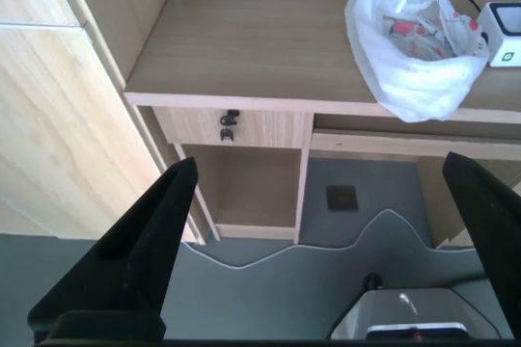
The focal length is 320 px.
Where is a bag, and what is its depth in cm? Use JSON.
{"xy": [419, 44], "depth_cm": 62.7}
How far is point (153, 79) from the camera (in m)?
0.546
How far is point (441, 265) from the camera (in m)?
1.105
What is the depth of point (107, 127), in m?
0.598
